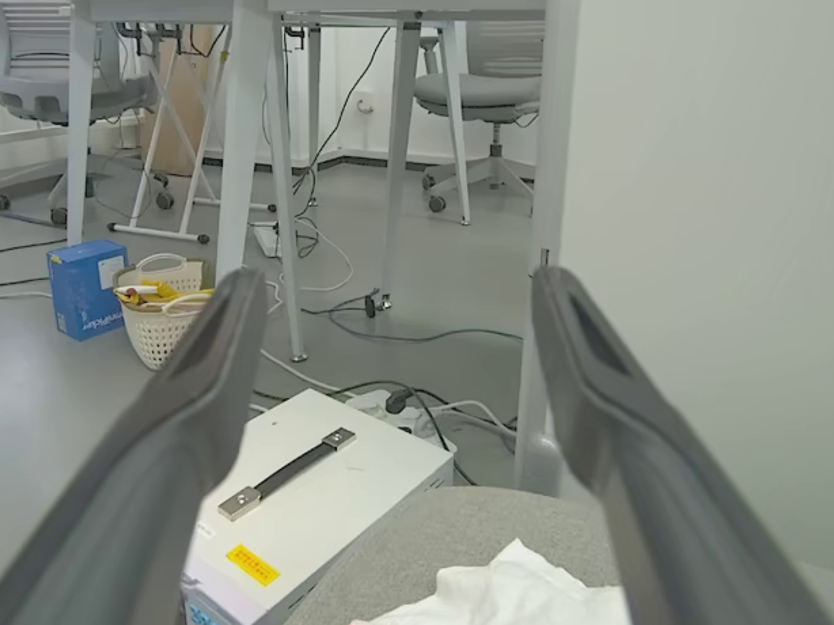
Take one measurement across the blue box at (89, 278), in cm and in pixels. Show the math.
True span ≈ 21.5 cm
Opposite edges: (85, 244), (97, 333)
Span in the image = √((97 - 85)² + (333 - 244)²) = 90 px
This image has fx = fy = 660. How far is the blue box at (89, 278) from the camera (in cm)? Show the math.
Distance = focal length × true span / span in the image = 660 × 21.5 / 90 = 157.7 cm
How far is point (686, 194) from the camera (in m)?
0.57
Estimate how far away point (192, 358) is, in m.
0.09
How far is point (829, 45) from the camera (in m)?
0.49
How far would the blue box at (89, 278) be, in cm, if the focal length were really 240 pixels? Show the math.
Distance = focal length × true span / span in the image = 240 × 21.5 / 90 = 57.3 cm
